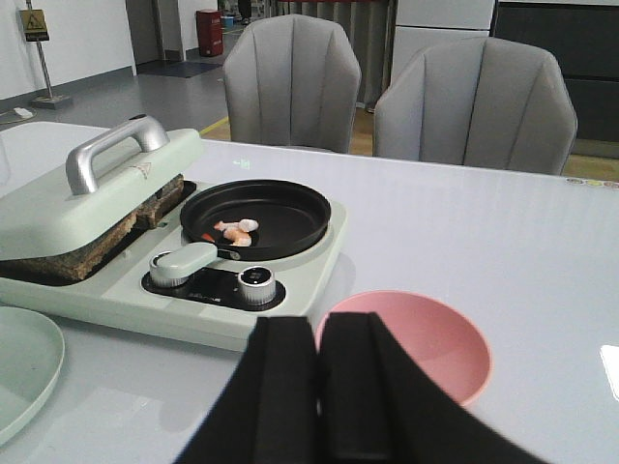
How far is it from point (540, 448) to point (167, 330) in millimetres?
310

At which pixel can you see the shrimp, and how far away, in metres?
[236,229], 0.505 metres

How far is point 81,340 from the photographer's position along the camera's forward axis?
45.0 centimetres

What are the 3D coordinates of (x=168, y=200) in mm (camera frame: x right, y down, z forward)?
(-165, -24, 571)

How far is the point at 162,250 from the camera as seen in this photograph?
1.583 ft

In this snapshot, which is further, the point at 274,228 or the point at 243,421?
the point at 274,228

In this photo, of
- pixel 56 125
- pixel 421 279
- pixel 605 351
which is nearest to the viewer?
pixel 605 351

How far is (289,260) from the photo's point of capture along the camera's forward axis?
0.47m

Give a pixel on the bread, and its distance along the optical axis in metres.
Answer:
(88, 246), 0.442 metres

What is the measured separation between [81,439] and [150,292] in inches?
4.80

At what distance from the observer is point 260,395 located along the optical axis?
8.2 centimetres

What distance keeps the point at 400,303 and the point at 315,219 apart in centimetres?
15.0

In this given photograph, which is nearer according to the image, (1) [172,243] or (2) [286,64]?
(1) [172,243]

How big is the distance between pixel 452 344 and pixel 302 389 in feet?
1.18

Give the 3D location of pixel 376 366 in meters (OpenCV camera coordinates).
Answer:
(0.013, 0.028, 0.091)

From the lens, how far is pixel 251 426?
0.243 feet

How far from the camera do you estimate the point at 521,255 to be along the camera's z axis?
60.0cm

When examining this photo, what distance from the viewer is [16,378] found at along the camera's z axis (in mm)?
402

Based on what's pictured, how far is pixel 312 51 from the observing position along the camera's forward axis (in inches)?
68.09
